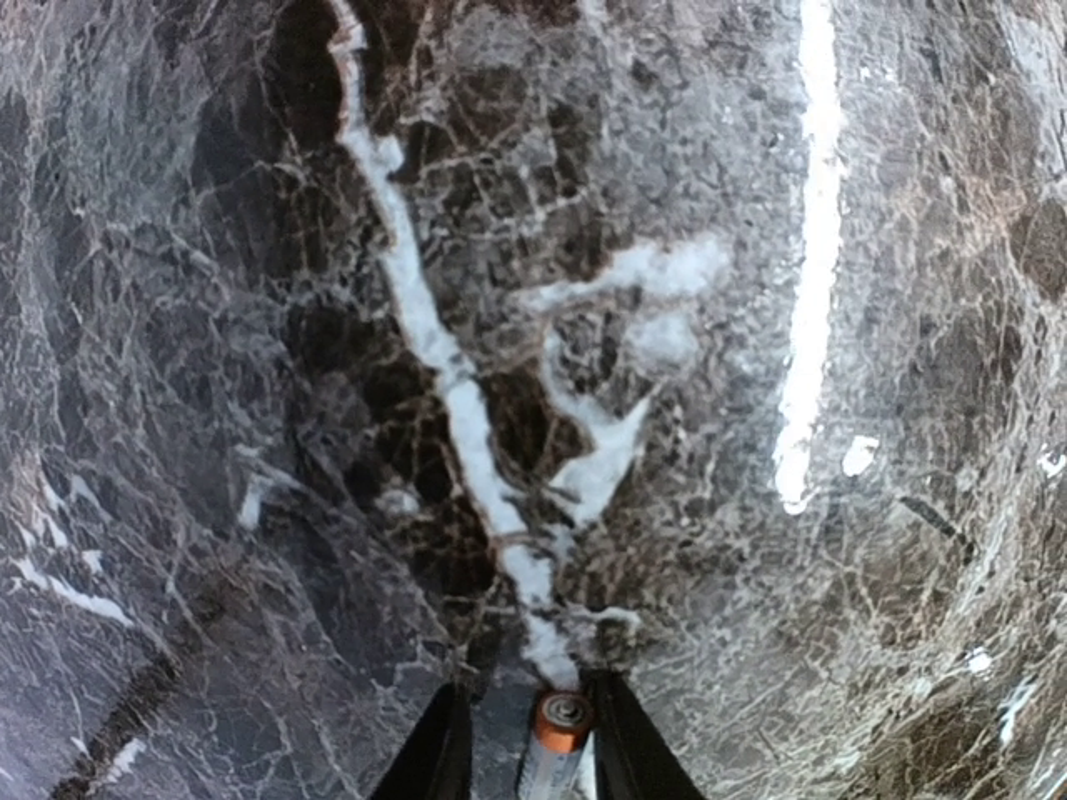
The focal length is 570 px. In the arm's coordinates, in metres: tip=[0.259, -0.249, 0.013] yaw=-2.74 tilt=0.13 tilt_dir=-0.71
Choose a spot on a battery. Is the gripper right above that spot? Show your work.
Battery: pixel (564, 712)
Where the gripper would land: (533, 705)
Gap right in the picture ≈ 0.006 m
Gap up in the picture ≈ 0.001 m
Picture right, in the arm's axes = (cos(yaw), sin(yaw)) = (cos(-2.74), sin(-2.74)) = (-0.920, -0.391)
Picture up, in the arm's axes = (-sin(yaw), cos(yaw)) = (0.391, -0.920)
Move = gap right × picture right + gap up × picture up = 0.006 × (-0.920, -0.391) + 0.001 × (0.391, -0.920) = (-0.005, -0.003) m
Goal = tip + move = (0.259, -0.249) + (-0.005, -0.003) = (0.254, -0.252) m
Length of the move = √((-0.005)² + (-0.003)²) = 0.006 m
Lined up (within 0.02 m)? 0.006 < 0.02, so yes
